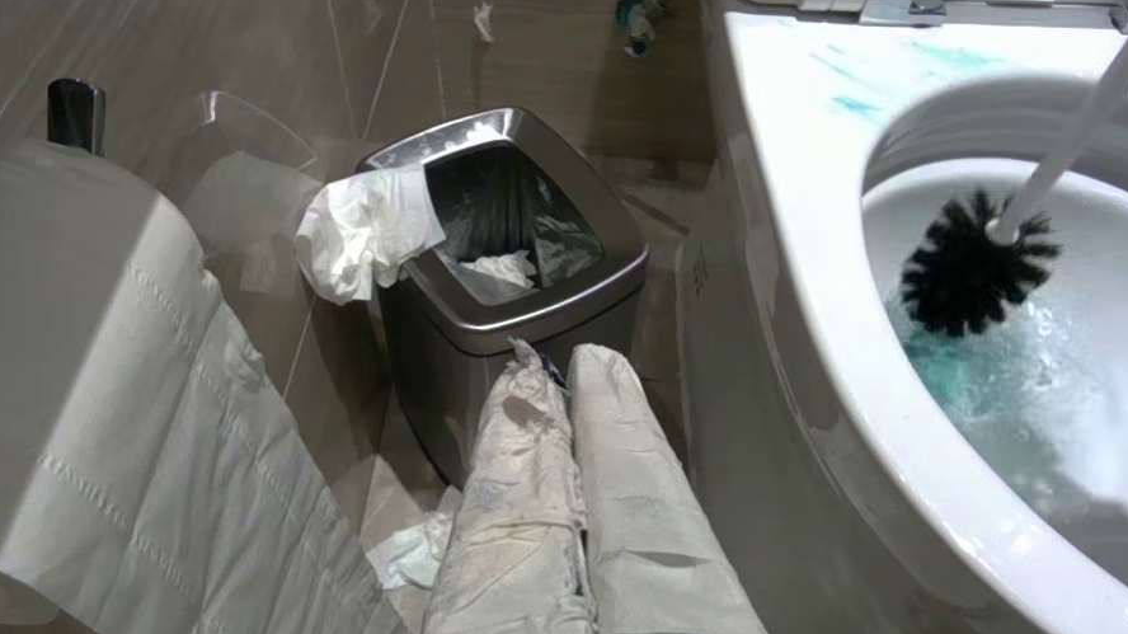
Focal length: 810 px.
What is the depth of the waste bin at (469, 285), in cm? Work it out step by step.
True size ≈ 22.0 cm
Opposite edges: (386, 340), (613, 192)
Apparent size = sqrt((613 - 386)^2 + (340 - 192)^2) = 271 px
Distance = focal length * true size / apparent size = 810 * 22.0 / 271 = 65.8 cm
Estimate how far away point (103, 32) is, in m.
0.320
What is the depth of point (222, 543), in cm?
25.7
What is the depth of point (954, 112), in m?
0.538
